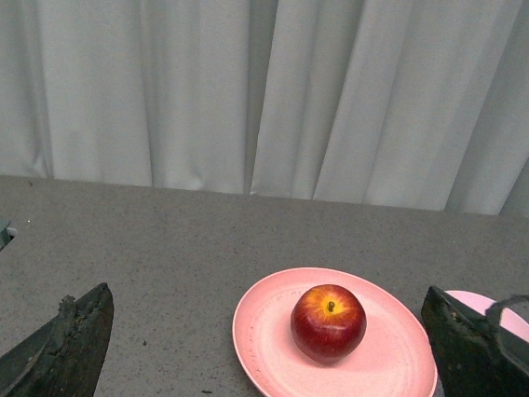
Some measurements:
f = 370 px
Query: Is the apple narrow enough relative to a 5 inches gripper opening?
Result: yes
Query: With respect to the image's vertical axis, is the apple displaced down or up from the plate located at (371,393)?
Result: up
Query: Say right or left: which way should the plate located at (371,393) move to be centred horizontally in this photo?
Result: left
